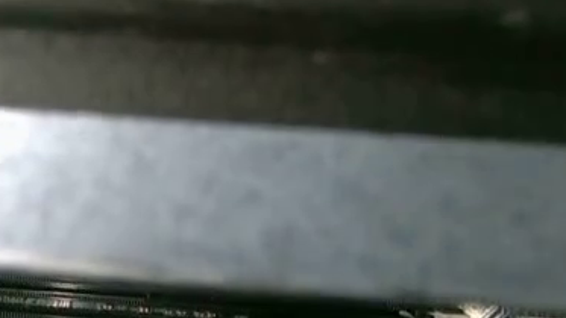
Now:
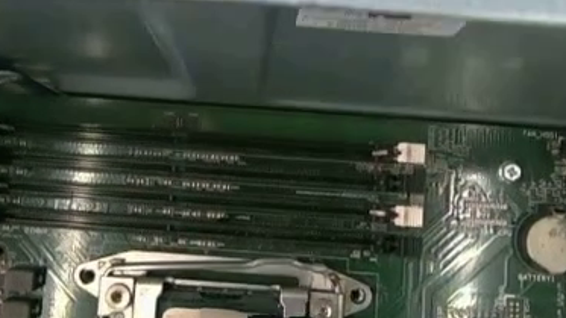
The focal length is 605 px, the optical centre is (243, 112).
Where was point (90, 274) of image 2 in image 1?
out of view
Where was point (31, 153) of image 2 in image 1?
out of view
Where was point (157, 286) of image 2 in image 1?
out of view
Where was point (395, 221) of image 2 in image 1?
out of view
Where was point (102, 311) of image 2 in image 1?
out of view
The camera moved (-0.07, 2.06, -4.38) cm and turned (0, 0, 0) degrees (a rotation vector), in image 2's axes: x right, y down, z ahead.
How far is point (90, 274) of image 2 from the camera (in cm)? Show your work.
In image 1: out of view, so can't triangulate
Depth ≈ 20.9 cm
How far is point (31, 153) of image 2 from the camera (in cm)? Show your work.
In image 1: out of view, so can't triangulate
Depth ≈ 21.2 cm
